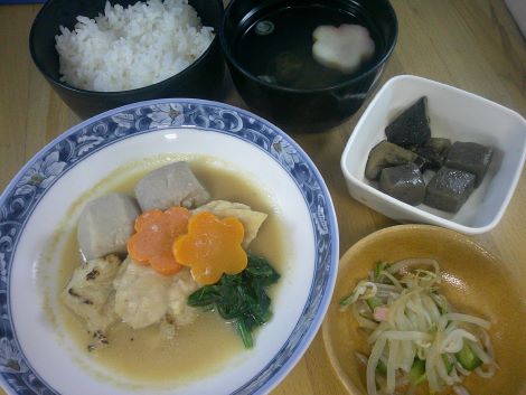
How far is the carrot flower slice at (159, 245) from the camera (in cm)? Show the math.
Endpoints: (166, 209), (166, 275)
Actual size ≈ 3.6 cm
Apparent size = 275 - 209 = 66 px
Focal length ≈ 480 px
Distance = focal length × actual size / apparent size = 480 × 3.6 / 66 = 26.2 cm
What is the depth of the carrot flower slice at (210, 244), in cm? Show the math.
Endpoints: (172, 253), (246, 253)
Actual size ≈ 3.9 cm
Apparent size = 246 - 172 = 74 px
Distance = focal length × actual size / apparent size = 480 × 3.9 / 74 = 25.3 cm
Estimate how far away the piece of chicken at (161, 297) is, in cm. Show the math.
Endpoints: (114, 286), (198, 286)
Actual size ≈ 4.4 cm
Apparent size = 198 - 114 = 84 px
Distance = focal length × actual size / apparent size = 480 × 4.4 / 84 = 25.1 cm
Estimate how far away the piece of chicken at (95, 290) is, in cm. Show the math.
Endpoints: (93, 259), (92, 334)
Actual size ≈ 3.9 cm
Apparent size = √((93 - 92)² + (334 - 259)²) = 75 px
Distance = focal length × actual size / apparent size = 480 × 3.9 / 75 = 25.0 cm
